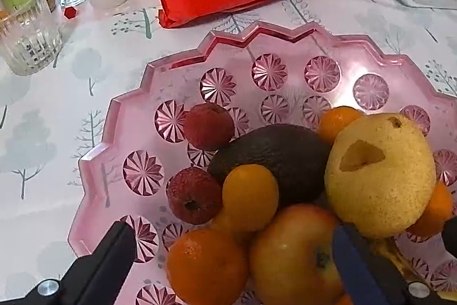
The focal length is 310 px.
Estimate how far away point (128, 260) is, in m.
0.100
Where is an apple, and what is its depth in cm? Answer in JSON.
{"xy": [293, 259], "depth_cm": 14.5}
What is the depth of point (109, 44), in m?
0.319
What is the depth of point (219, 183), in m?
0.191
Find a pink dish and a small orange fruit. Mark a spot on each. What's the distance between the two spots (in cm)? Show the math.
Pink dish: at (337, 42), depth ≈ 22.4 cm
Small orange fruit: at (249, 198), depth ≈ 16.0 cm
Gap across the image ≈ 13.3 cm
Depth gap = 22.4 − 16.0 = 6.4 cm
Straight-line distance = √(gap across the image² + depth gap²) = √(13.3² + 6.4²) = 14.8 cm
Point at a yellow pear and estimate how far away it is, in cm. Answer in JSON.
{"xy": [380, 175], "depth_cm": 14.1}
